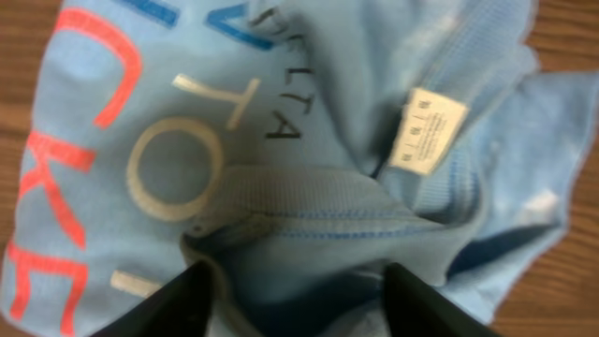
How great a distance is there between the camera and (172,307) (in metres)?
0.067

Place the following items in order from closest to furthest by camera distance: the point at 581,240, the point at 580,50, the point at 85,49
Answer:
the point at 85,49, the point at 580,50, the point at 581,240

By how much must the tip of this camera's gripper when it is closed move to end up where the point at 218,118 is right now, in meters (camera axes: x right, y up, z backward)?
(-0.031, 0.054, -0.026)

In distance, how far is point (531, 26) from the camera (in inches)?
6.66

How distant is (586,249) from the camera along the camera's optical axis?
7.81 inches

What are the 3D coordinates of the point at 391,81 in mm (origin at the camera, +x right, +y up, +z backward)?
(33, 29, -105)

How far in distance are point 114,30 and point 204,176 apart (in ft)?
0.217

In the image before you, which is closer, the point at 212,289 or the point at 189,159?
the point at 212,289

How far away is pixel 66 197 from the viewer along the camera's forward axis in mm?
119

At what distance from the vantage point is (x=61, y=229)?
0.121 m

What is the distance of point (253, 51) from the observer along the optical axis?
120mm

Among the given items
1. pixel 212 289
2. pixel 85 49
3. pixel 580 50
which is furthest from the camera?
pixel 580 50

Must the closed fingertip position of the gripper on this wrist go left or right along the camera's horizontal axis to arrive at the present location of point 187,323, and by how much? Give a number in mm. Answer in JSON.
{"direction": "left", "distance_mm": 28}

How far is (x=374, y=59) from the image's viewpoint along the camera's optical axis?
0.342ft

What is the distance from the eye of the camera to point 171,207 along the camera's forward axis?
121mm

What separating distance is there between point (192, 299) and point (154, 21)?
0.104 metres

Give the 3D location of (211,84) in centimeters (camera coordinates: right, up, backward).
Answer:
(-3.4, 3.3, -12.1)

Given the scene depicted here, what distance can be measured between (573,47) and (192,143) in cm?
21.6

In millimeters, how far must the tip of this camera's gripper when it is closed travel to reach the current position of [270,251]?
14

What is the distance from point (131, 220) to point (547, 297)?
256 millimetres

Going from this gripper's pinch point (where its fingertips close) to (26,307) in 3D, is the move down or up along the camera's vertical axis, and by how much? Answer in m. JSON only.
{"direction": "down", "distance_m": 0.024}

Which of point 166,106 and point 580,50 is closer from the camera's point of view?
point 166,106

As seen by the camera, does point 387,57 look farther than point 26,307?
No

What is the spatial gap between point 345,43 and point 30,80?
15.3cm

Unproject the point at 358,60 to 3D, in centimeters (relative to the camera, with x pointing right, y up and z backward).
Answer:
(2.2, 3.7, -10.5)

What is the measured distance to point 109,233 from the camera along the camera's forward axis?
12.1 centimetres

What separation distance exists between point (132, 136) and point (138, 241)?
0.140 feet
